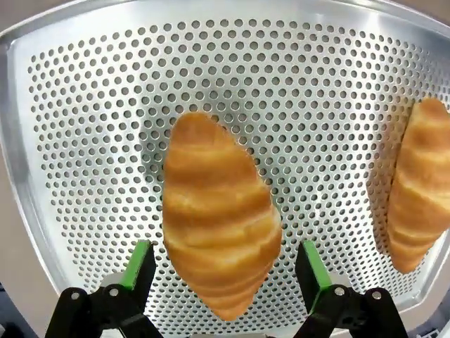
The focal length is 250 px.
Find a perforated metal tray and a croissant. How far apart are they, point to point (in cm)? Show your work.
Perforated metal tray: at (314, 82), depth ≈ 14.4 cm
Croissant: at (222, 227), depth ≈ 12.3 cm
Offset across the image ≈ 10.0 cm
Depth offset = 14.4 - 12.3 = 2.1 cm
Straight-line distance = √(offset across the image² + depth offset²) = √(10.0² + 2.1²) = 10.2 cm
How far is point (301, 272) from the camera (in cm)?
12.3
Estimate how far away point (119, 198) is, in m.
0.163
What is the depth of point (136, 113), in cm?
14.4
